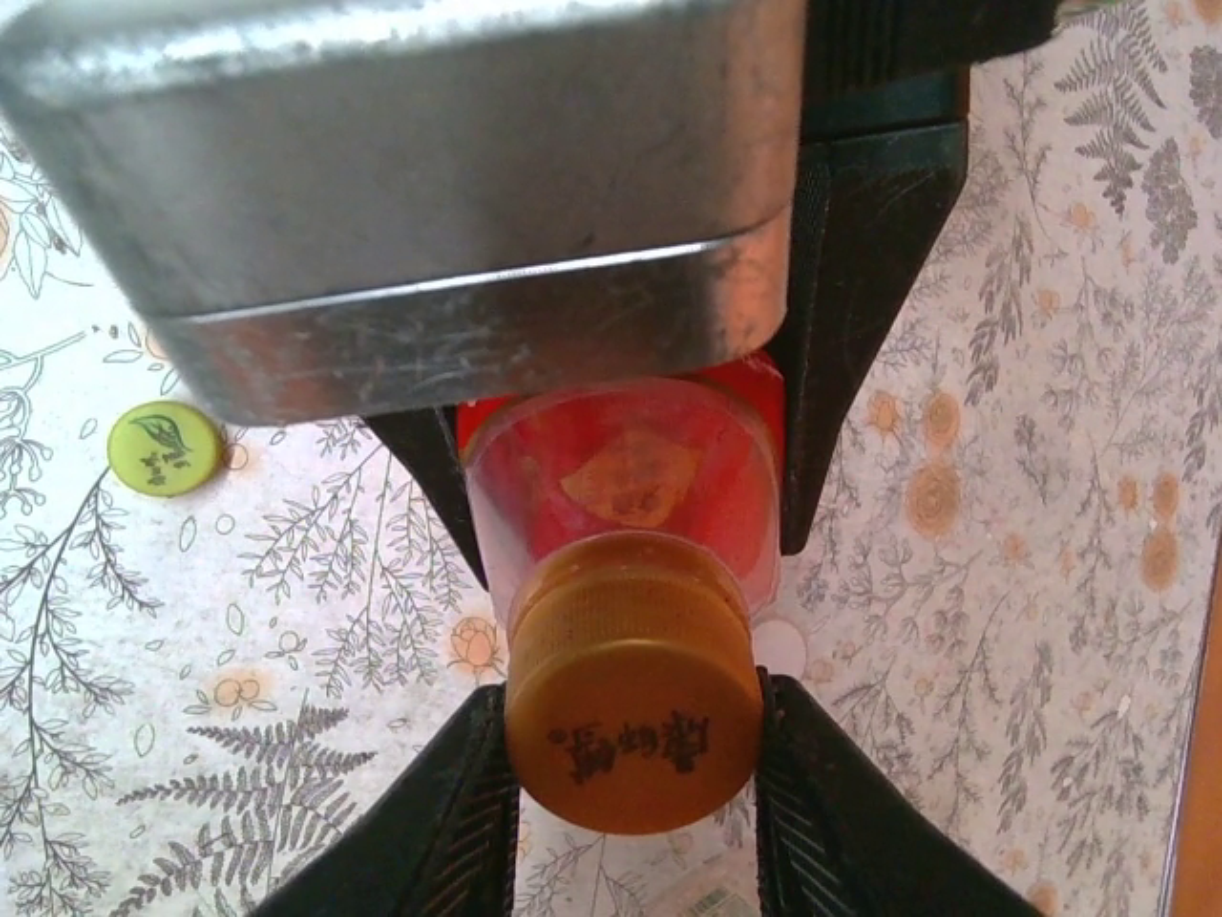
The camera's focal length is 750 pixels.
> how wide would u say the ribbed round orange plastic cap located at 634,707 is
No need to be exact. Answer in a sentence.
My estimate is 28 mm.
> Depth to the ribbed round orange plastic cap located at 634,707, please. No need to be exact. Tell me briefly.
Roughly 82 mm.
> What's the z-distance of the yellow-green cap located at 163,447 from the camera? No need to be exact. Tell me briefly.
Roughly 228 mm from the viewpoint.
